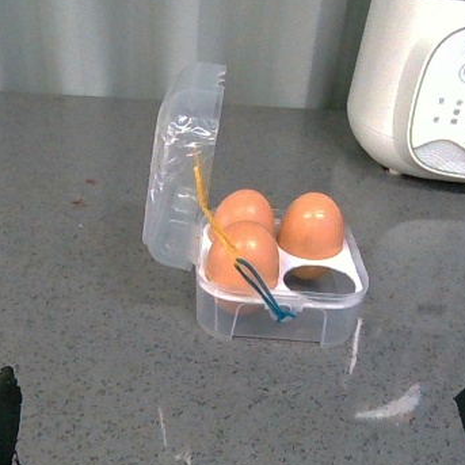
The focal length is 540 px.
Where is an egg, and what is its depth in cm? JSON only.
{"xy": [241, 205], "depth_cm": 33.5}
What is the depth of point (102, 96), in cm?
74.6
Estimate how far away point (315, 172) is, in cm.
54.1
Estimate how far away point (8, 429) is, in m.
0.094
